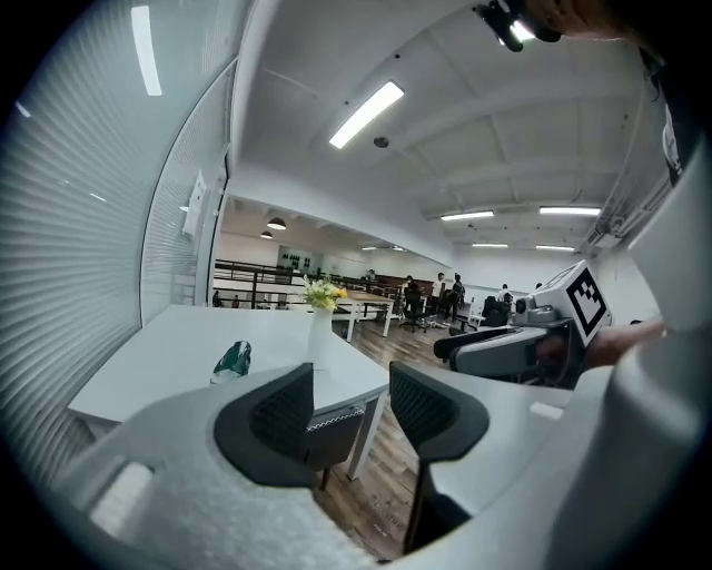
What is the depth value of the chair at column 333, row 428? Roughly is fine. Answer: 30 cm.
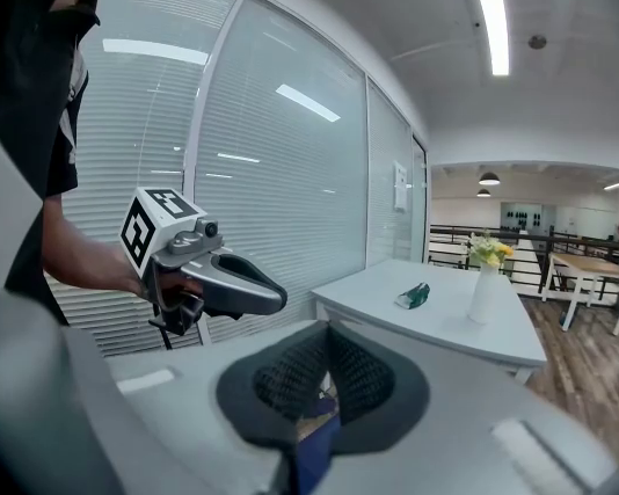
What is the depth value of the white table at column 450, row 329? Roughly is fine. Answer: 48 cm.
